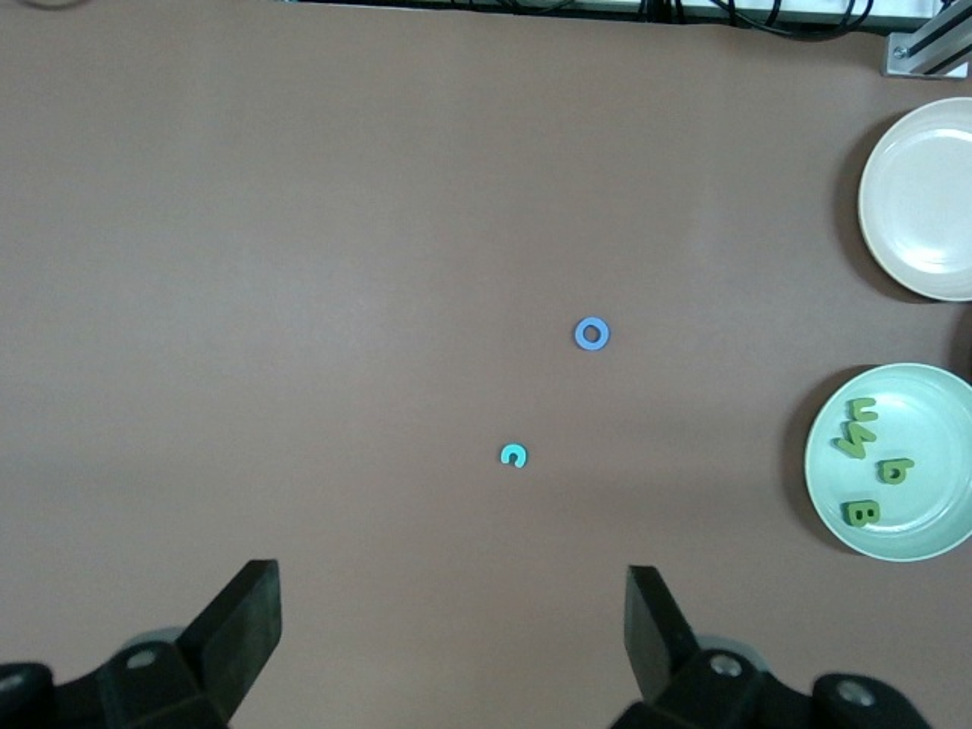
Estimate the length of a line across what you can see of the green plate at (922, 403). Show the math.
Actual size ≈ 19.6 cm
Edges: (888, 365), (888, 559)
Apparent size = 559 - 365 = 194 px
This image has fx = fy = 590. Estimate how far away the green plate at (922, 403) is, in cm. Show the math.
Depth = focal length * actual size / apparent size = 590 * 19.6 / 194 = 59.6 cm
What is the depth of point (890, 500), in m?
0.60
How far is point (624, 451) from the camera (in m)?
0.60
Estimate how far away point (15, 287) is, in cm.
58.8
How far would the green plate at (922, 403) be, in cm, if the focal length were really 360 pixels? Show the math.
Depth = focal length * actual size / apparent size = 360 * 19.6 / 194 = 36.4 cm
